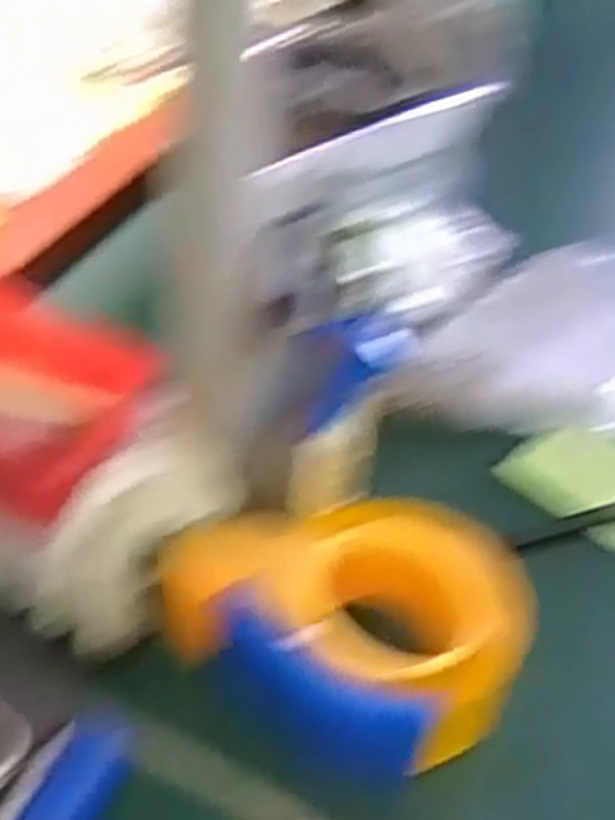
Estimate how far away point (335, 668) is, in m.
0.50
